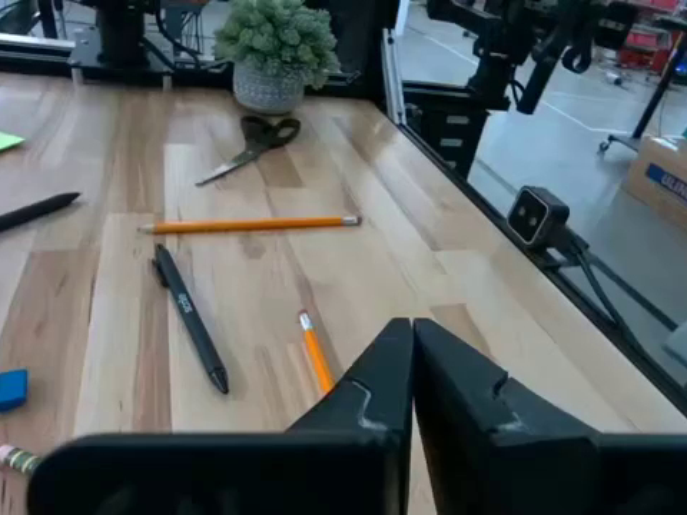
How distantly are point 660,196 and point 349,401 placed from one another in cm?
320.3

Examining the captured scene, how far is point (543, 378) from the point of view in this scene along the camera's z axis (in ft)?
1.046

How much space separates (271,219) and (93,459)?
0.402 meters

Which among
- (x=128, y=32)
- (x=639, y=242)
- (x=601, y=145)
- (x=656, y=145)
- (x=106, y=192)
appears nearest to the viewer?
(x=106, y=192)

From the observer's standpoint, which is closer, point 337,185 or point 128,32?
point 337,185

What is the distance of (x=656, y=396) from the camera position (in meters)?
0.319

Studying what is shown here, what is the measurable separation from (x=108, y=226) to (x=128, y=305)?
98 mm

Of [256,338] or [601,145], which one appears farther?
[601,145]

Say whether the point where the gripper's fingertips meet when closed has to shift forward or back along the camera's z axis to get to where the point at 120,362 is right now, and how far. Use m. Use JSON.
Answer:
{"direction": "forward", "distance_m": 0.172}

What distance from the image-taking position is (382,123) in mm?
695

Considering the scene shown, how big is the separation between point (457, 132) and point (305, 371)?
0.676m

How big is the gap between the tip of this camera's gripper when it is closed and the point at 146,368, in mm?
223

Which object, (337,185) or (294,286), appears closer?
(294,286)

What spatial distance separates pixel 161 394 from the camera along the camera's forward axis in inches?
10.52

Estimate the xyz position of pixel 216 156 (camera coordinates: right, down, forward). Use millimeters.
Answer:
(-138, -110, 519)

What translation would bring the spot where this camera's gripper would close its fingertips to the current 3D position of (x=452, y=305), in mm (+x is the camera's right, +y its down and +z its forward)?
(71, 19, 262)

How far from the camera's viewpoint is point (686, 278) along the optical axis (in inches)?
83.48

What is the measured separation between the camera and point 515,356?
1.092ft

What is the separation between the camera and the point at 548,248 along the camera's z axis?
0.451 meters

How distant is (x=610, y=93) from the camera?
4.893 meters

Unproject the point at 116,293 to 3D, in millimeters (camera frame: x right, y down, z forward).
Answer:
(-154, 25, 326)

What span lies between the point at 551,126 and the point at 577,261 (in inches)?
150.62

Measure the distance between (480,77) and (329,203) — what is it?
1.735 feet

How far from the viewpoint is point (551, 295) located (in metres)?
0.402

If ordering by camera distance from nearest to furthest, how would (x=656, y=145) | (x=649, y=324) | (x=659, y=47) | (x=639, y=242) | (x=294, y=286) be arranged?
1. (x=294, y=286)
2. (x=649, y=324)
3. (x=639, y=242)
4. (x=656, y=145)
5. (x=659, y=47)

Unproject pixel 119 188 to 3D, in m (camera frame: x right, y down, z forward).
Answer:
(-0.203, -0.063, 0.436)

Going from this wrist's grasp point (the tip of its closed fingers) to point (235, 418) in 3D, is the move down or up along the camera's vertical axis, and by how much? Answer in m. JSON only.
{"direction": "down", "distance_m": 0.070}
